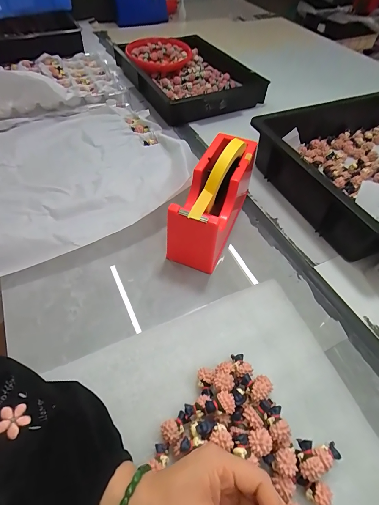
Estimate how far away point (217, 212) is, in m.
0.387
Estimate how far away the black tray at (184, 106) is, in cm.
75.5
